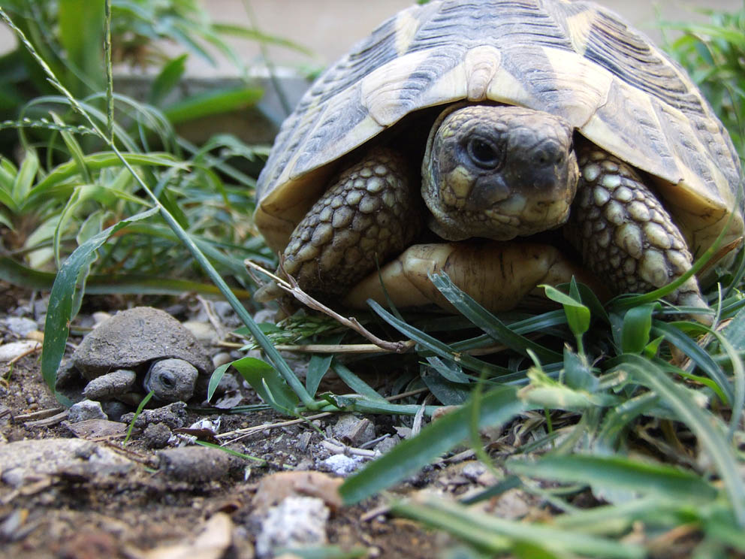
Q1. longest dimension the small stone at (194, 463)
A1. 16 mm

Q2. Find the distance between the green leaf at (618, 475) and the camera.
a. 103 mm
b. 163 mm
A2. b

